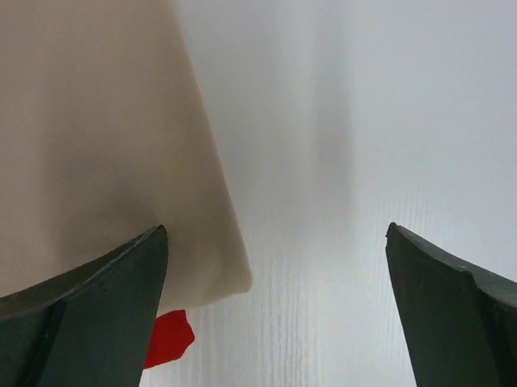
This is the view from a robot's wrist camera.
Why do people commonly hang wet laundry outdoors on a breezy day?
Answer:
Moving air helps the laundry dry more quickly.
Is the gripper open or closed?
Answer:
The gripper is open.
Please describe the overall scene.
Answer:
A pale, smooth surface fills much of the view, with a plain beige item that looks like cloth occupying the left side. Two dark gripper fingers enter from the lower left and lower right, and a small bright red patch is visible beside the left one. The image is somewhat blurry, and soft shadows fall across the surface.
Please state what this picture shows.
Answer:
The picture shows a soft-looking beige item, a small red patch and two dark gripper fingers over a pale surface.
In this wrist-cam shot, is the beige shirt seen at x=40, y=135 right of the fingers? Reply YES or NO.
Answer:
NO
